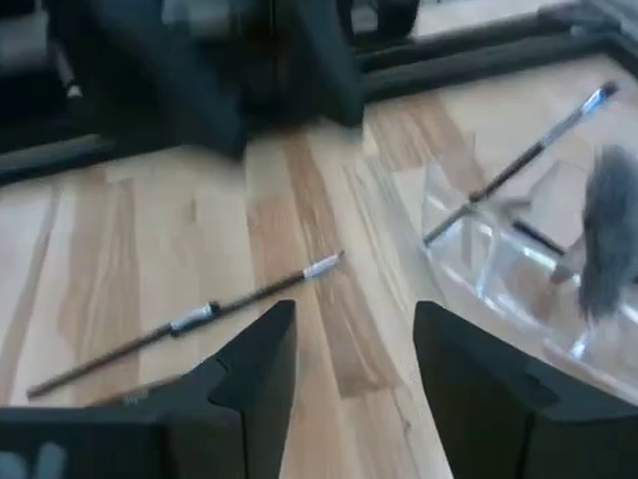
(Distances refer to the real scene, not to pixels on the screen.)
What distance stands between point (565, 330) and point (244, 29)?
0.857 feet

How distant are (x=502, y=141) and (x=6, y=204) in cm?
47.2

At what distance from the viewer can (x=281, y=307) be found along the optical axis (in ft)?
0.331

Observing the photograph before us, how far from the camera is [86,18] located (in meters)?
0.118

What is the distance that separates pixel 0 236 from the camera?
0.392 meters

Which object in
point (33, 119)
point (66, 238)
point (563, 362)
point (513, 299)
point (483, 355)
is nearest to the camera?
point (483, 355)

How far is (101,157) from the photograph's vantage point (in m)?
0.438

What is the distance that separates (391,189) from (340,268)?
9.1 centimetres

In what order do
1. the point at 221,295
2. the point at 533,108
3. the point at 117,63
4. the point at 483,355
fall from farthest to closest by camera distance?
the point at 533,108
the point at 221,295
the point at 117,63
the point at 483,355

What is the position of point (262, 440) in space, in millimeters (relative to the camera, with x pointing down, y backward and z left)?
(31, -69, 9)

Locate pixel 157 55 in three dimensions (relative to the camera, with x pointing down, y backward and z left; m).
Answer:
(-0.049, -0.117, 0.043)

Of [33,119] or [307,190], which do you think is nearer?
[33,119]

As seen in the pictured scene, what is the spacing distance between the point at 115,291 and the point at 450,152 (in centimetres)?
30.7

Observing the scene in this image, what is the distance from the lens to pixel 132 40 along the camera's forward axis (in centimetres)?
11.7

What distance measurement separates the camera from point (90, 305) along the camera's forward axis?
336mm

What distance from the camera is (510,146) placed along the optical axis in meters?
0.393

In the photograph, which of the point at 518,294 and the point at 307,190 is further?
the point at 307,190

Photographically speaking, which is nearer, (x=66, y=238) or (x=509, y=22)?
(x=66, y=238)

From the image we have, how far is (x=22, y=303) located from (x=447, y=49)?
1.541ft

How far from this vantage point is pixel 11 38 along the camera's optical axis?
0.428ft

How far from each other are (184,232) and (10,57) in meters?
0.245

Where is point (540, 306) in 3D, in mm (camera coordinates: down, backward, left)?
(45, -297, -149)

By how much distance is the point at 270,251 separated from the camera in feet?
1.147
